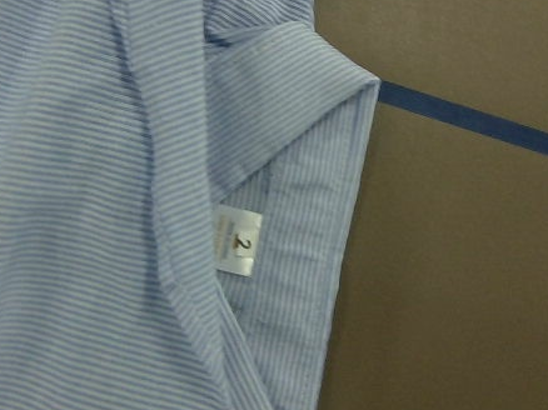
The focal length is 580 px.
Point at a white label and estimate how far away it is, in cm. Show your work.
Position in the image: (235, 224)
Opposite edges: (228, 271), (239, 208)
Size in the image = √((239 - 228)² + (271 - 208)²) = 64 px
True size ≈ 2.6 cm
Distance from the camera = focal length · true size / size in the image = 580 · 2.6 / 64 = 23.6 cm
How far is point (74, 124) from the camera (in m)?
0.229
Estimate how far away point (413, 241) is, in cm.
24.8
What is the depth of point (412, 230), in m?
0.249
